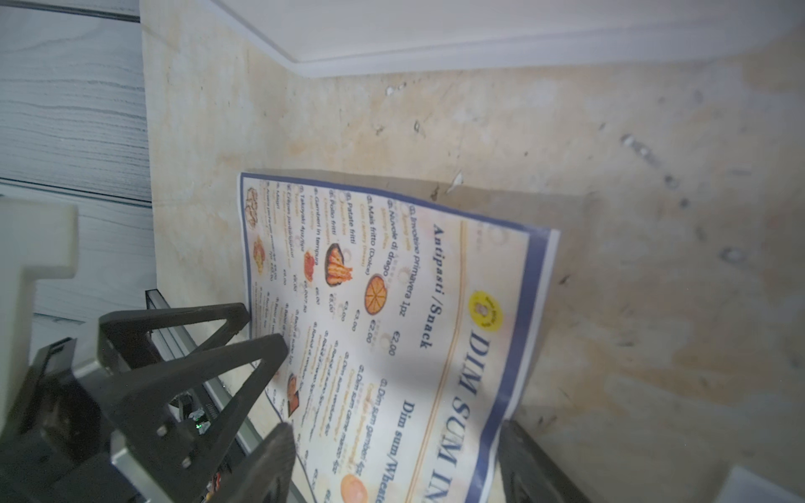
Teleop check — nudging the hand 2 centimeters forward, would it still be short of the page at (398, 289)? yes
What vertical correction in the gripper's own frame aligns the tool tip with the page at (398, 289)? up 2.8 centimeters
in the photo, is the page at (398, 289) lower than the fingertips no
